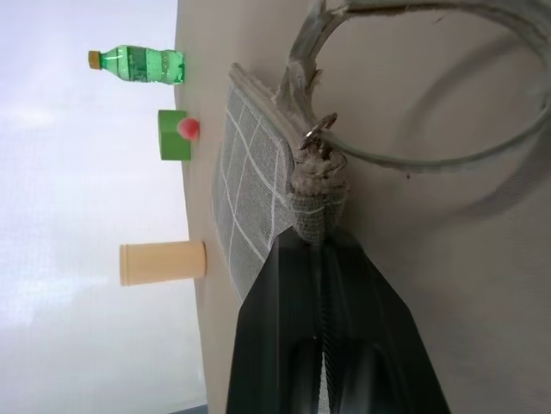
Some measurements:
- Depth reading at the point at (376, 271)?
- ~7.2 centimeters
- The point at (191, 251) — depth?
- ~53.2 centimeters
- What's the z-distance of the point at (148, 74) from the camera?
- ~60.1 centimeters
